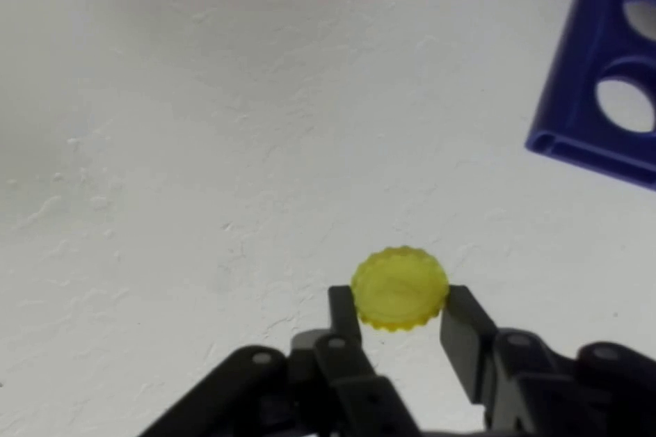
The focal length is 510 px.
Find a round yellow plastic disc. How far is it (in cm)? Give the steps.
Position in the image: (400, 280)
Edges: (387, 249), (413, 327)
Size in pixels = sqrt((413 - 387)^2 + (327 - 249)^2) = 82 px
Actual size: about 2.8 cm
Distance from the camera = focal length * actual size / size in pixels = 510 * 2.8 / 82 = 17.4 cm
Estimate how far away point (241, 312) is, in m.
0.271
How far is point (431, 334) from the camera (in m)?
0.339
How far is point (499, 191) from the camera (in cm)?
36.2
